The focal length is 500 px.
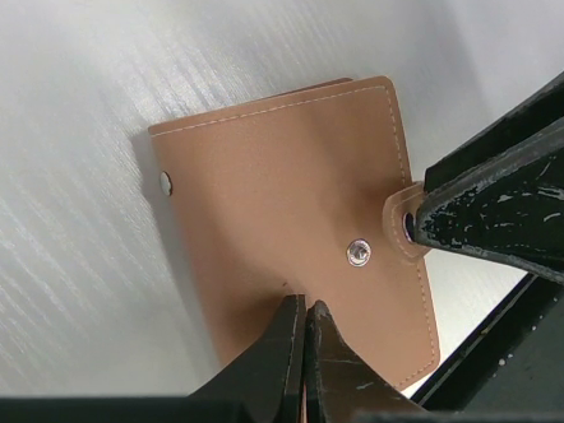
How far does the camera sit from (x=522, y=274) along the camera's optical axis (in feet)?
0.710

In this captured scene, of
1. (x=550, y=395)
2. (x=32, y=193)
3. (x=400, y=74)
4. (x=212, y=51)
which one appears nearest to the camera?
(x=32, y=193)

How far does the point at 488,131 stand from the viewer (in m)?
0.149

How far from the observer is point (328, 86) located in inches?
6.00

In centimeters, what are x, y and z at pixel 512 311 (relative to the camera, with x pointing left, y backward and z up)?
(-10.3, -21.6, -4.5)

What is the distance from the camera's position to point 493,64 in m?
0.203

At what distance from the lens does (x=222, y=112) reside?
0.450 feet

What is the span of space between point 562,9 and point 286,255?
0.176 meters

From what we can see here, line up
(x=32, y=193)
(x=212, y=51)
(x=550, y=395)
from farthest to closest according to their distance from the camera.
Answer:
(x=550, y=395), (x=212, y=51), (x=32, y=193)

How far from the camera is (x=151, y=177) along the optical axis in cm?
14.6

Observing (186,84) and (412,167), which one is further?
(412,167)

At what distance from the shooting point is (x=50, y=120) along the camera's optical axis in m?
0.134

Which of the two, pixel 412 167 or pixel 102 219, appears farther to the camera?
pixel 412 167

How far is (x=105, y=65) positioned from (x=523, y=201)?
0.118 m

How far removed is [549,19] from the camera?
8.56 inches

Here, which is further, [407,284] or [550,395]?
[550,395]

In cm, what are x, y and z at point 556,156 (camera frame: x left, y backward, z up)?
(-6.7, -12.0, 1.4)

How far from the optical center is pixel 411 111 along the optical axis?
0.610 ft

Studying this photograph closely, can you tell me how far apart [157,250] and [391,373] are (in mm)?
88

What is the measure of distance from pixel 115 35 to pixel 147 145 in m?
0.031

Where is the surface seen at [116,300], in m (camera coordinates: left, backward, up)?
(0.047, -0.142, -0.025)

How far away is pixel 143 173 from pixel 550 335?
0.632 ft
